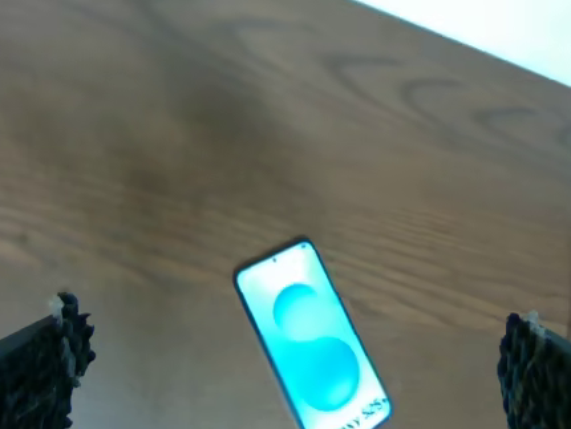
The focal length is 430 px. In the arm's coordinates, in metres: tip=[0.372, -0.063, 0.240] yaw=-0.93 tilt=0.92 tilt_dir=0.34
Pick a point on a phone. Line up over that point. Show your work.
Phone: at (336, 395)
Spot straight below the gripper: (168, 366)
Error right in the image ~ 0.128 m
Error up in the image ~ -0.018 m
Image right, in the arm's axes = (cos(yaw), sin(yaw)) = (cos(-0.93), sin(-0.93)) = (0.598, -0.802)
Image up, in the arm's axes = (-sin(yaw), cos(yaw)) = (0.802, 0.598)
Move = error right * image right + error up * image up = 0.128 * (0.598, -0.802) + (-0.018) * (0.802, 0.598) = (0.062, -0.113) m
Target = tip + move = (0.372, -0.063) + (0.062, -0.113) = (0.434, -0.176) m
Length of the move = sqrt(0.062**2 + (-0.113)**2) = 0.129 m
Already lined up (within 0.02 m)? 0.129 >= 0.02, so no
